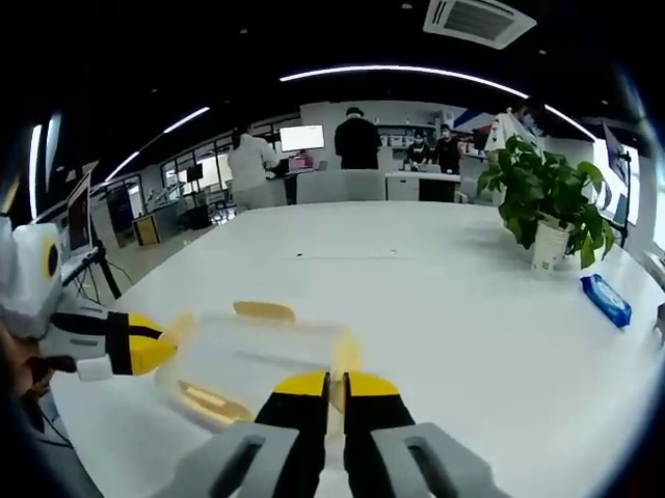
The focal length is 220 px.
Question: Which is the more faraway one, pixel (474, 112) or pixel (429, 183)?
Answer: It's pixel (474, 112).

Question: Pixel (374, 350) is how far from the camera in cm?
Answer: Depth: 24 cm.

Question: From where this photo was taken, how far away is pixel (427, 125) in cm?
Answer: The camera is 307 cm from pixel (427, 125).

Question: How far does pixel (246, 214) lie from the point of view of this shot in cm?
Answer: Looks like 105 cm.

